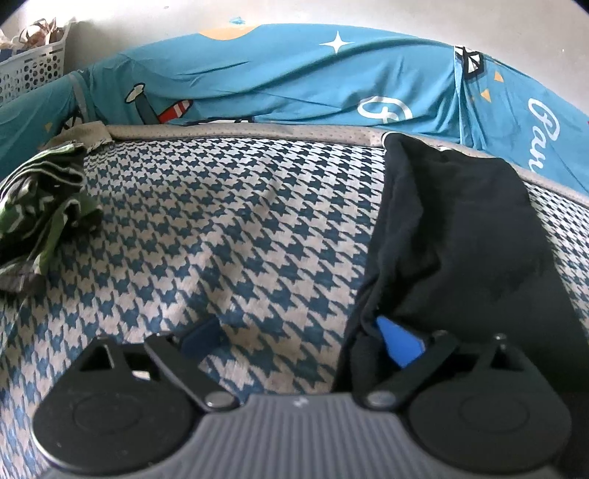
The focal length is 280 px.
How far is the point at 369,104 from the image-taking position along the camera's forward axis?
33.7 centimetres

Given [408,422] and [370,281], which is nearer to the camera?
[408,422]

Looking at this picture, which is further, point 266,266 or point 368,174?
point 368,174

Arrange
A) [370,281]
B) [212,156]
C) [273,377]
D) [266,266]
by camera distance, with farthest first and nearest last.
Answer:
[212,156], [266,266], [370,281], [273,377]

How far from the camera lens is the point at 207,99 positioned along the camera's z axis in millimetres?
366

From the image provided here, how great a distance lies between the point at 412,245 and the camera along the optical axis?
0.17m

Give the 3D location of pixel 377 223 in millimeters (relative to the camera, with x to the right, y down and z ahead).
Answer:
(61, -24, 212)

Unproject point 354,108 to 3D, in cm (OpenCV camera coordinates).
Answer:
(7.6, -20.5, 34.5)

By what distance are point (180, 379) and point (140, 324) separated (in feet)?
0.36

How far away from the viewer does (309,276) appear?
7.28 inches

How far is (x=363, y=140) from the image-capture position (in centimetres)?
34.4

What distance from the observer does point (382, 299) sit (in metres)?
0.15

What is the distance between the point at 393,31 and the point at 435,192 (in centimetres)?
29.3

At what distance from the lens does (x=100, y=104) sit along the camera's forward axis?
366 mm

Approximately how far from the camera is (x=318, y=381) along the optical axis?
133mm

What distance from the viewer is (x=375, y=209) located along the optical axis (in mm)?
235

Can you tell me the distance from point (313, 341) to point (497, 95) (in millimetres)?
433

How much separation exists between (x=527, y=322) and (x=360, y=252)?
0.14 m

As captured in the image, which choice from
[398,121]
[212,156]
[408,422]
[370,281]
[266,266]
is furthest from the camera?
[398,121]

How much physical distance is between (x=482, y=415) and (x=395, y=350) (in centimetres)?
6.5

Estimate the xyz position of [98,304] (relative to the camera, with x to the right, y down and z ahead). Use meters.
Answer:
(-0.147, 0.037, 0.157)

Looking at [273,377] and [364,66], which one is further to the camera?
[364,66]

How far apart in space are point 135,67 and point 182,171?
0.29 meters
